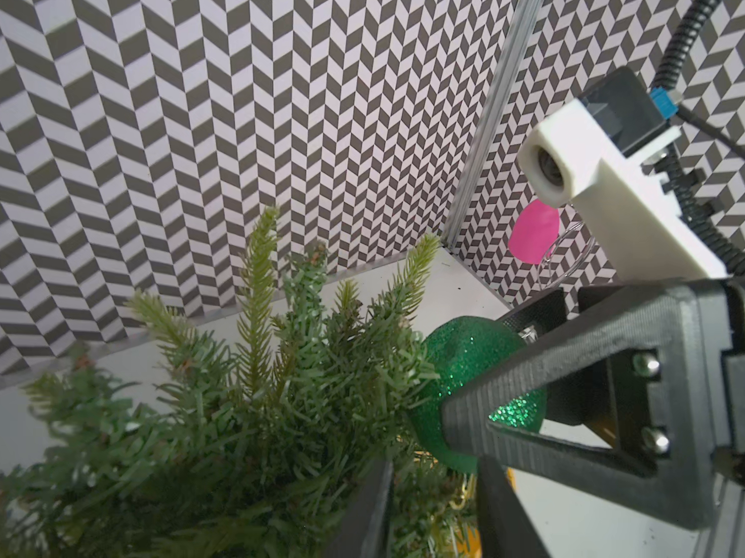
Is the gripper more to the left than the glittery green ornament is? (yes/no)
Answer: Yes.
How far forward must the end effector still travel before its fingertips draw even with the glittery green ornament? A rough figure will do.
Answer: 4 cm.
